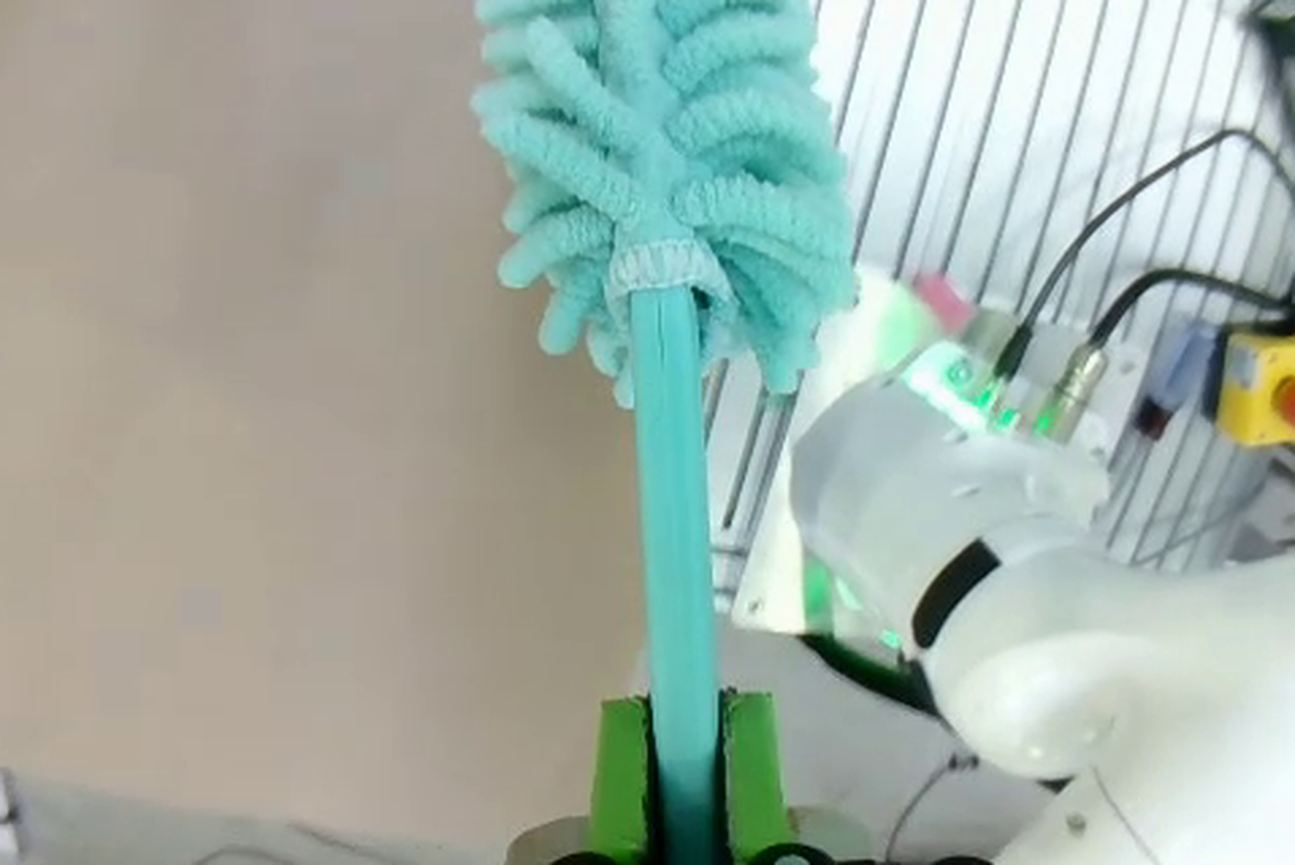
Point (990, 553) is 5.4 centimeters above the table.
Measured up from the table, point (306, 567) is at 0.0 centimeters.
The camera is 39.5 centimeters above the table.
